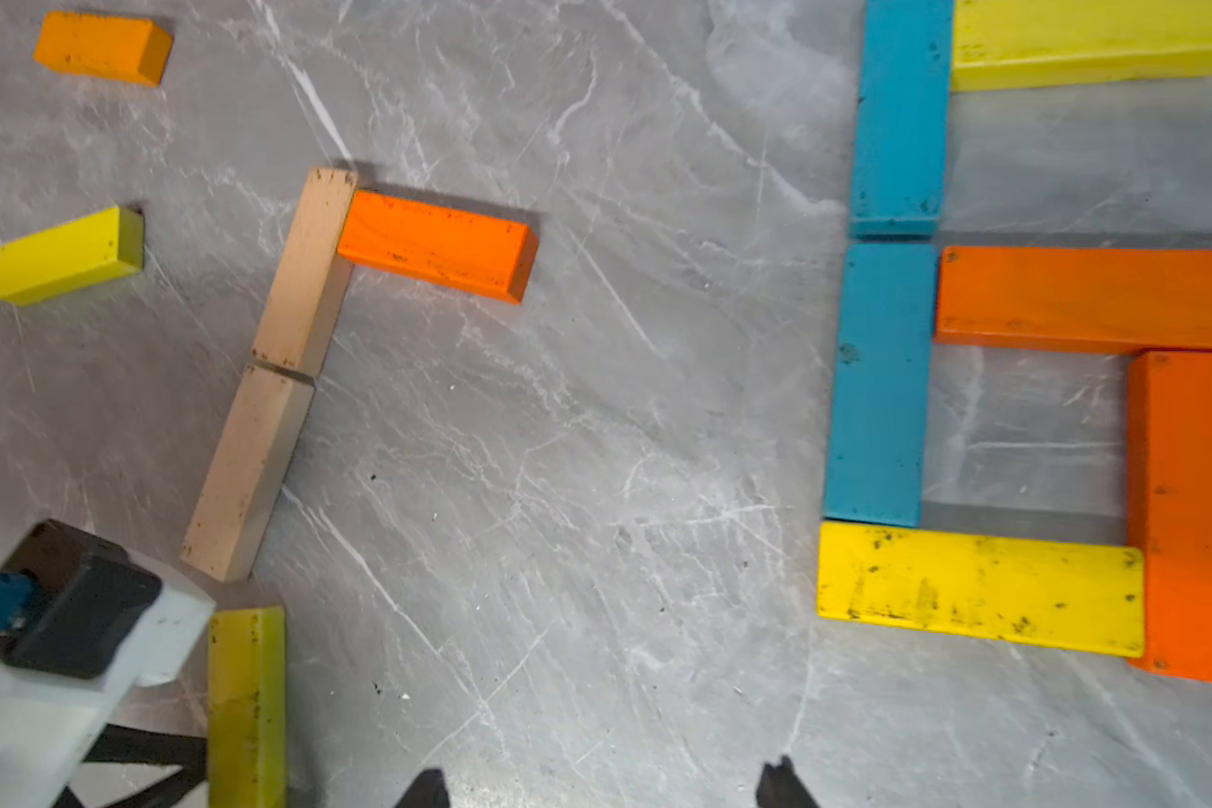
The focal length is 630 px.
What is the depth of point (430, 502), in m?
0.272
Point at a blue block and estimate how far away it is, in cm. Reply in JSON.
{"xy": [903, 94], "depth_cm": 22.4}
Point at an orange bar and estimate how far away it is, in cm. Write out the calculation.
Location: (1078, 301)
Endpoints: (1105, 353), (1107, 249)
Size in the image = sqrt((1107 - 1105)^2 + (353 - 249)^2) = 104 px
True size: about 3.1 cm
Distance from the camera = focal length * true size / size in the image = 630 * 3.1 / 104 = 18.8 cm
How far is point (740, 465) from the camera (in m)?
0.238
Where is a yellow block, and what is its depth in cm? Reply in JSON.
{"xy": [1041, 593], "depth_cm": 19.2}
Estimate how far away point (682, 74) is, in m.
0.266
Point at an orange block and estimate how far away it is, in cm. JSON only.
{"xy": [1197, 418], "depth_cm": 18.8}
